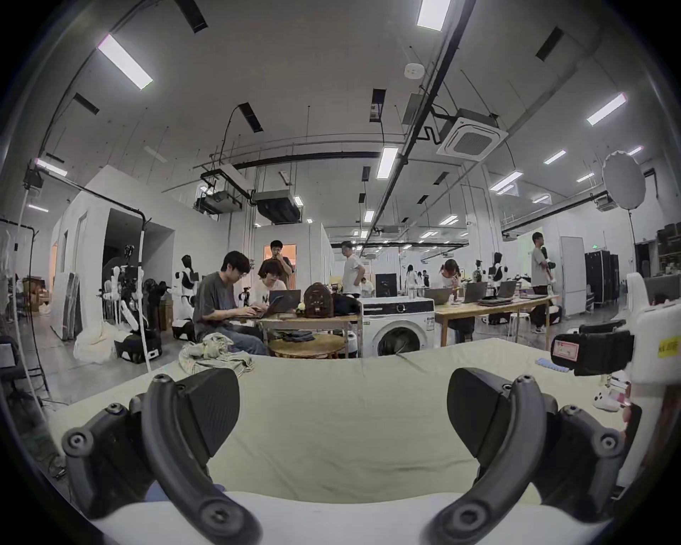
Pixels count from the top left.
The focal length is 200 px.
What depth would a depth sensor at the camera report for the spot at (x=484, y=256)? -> The camera is separated from the spot at (x=484, y=256) by 5.54 metres.
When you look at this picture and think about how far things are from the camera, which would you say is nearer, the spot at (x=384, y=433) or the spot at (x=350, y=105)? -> Checking the spot at (x=384, y=433) against the spot at (x=350, y=105), the one with less depth is the spot at (x=384, y=433).
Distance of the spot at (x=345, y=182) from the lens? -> From where the picture was taken, the spot at (x=345, y=182) is about 7.80 metres away.
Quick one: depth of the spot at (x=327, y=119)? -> From where the picture was taken, the spot at (x=327, y=119) is about 4.26 metres away.
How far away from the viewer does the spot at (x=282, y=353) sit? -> Along the camera's viewing axis, the spot at (x=282, y=353) is 1.57 metres out.
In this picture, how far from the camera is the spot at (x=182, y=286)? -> In camera coordinates, the spot at (x=182, y=286) has a depth of 2.92 metres.
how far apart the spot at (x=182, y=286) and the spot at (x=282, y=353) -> The actual distance between the spot at (x=182, y=286) and the spot at (x=282, y=353) is close to 2.75 metres.
